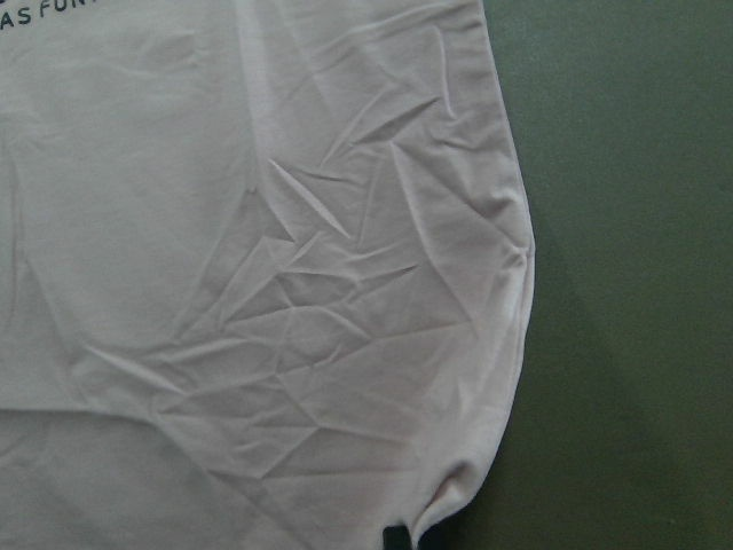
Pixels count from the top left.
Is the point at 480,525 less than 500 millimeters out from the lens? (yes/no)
yes
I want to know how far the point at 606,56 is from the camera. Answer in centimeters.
Measured from the camera, the point at 606,56 is 22.3 centimeters away.
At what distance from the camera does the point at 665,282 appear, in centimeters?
Measured from the camera, the point at 665,282 is 20.5 centimeters away.
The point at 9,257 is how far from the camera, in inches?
The camera sees the point at 9,257 at a depth of 9.9 inches.
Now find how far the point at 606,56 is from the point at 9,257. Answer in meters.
Going straight from the point at 9,257 to the point at 606,56 covers 0.285 meters.
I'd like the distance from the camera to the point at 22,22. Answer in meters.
The point at 22,22 is at a depth of 0.275 meters.
